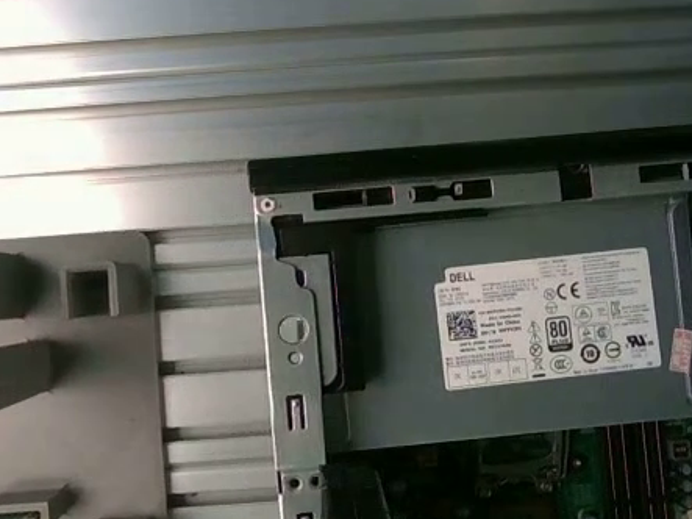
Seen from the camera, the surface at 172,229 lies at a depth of 36.7 cm.
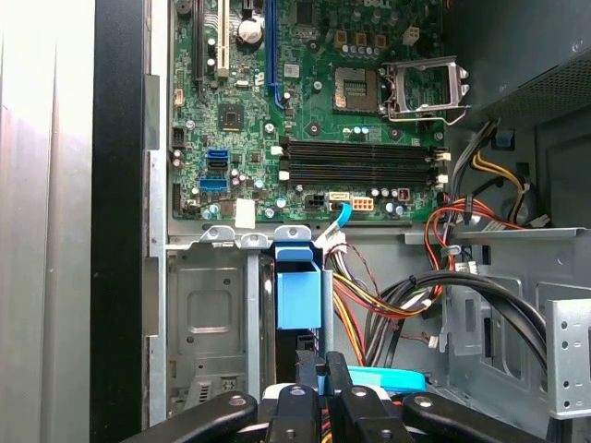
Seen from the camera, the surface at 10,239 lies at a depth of 29.0 cm.
